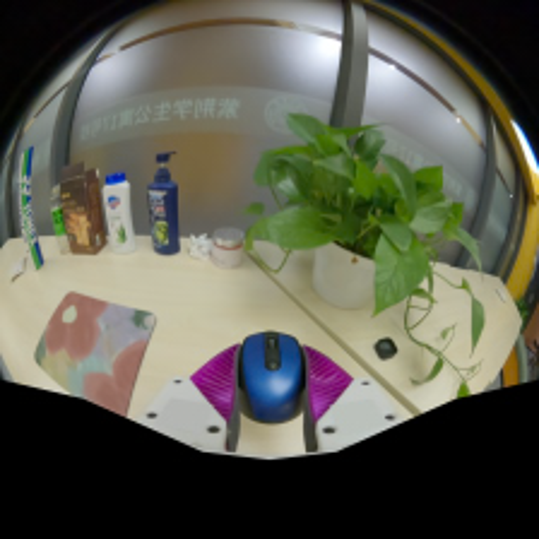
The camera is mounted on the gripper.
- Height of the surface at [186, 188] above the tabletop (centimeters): 12
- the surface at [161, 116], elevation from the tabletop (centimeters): 35
